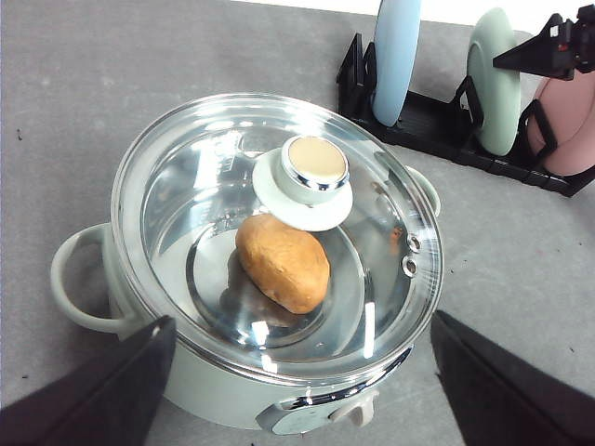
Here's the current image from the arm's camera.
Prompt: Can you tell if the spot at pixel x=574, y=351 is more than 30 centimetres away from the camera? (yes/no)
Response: Yes.

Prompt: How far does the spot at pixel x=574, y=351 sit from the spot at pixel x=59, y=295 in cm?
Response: 54.0 centimetres.

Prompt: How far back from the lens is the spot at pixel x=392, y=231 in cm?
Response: 37.2 centimetres.

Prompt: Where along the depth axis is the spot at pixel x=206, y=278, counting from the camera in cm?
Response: 37.2 centimetres.

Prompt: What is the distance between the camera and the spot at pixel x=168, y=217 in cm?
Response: 35.0 centimetres.

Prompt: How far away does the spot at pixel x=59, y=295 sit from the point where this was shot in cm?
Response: 24.5 centimetres.

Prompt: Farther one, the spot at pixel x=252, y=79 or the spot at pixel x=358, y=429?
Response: The spot at pixel x=252, y=79.

